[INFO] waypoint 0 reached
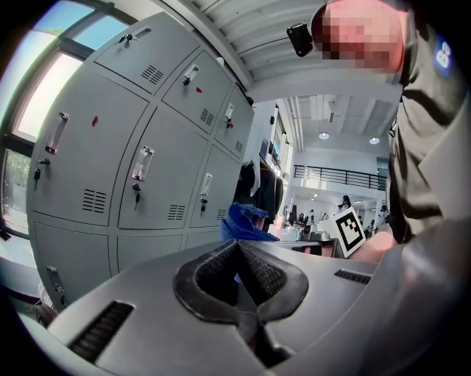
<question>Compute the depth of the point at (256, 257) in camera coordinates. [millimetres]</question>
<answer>Relative to the camera, the point at (256, 257) sits at a depth of 78 mm.</answer>
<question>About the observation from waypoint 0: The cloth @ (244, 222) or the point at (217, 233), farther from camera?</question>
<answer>Between the cloth @ (244, 222) and the point at (217, 233), the more distant from the lens is the point at (217, 233).</answer>
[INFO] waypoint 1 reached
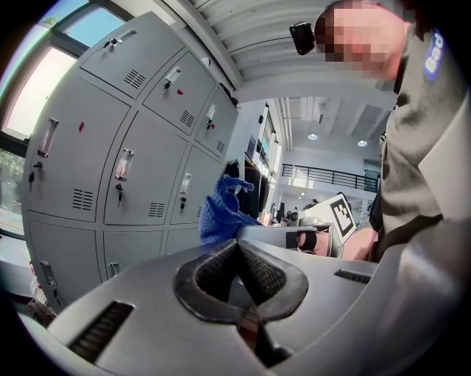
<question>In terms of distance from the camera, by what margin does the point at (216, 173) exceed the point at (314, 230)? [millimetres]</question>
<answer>In this image, the point at (216, 173) is behind the point at (314, 230) by roughly 614 mm.</answer>
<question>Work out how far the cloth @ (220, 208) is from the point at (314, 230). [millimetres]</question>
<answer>The distance from the cloth @ (220, 208) to the point at (314, 230) is 122 mm.</answer>
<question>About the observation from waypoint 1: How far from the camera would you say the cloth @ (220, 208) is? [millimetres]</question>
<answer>The photo places the cloth @ (220, 208) at a depth of 112 mm.</answer>
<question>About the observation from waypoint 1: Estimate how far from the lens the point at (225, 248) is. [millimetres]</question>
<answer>From where the picture was taken, the point at (225, 248) is about 88 mm away.</answer>
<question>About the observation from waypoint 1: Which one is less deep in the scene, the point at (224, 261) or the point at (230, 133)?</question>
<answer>Of the point at (230, 133) and the point at (224, 261), the one nearer the lens is the point at (224, 261).</answer>
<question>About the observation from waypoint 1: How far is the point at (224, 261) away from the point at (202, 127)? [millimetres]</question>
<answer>As the crow flies, the point at (224, 261) to the point at (202, 127) is 632 mm.</answer>
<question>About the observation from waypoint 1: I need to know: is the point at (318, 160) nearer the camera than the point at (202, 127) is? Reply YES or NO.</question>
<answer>NO</answer>
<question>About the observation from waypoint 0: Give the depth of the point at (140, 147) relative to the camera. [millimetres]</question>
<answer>The camera sees the point at (140, 147) at a depth of 272 mm.</answer>
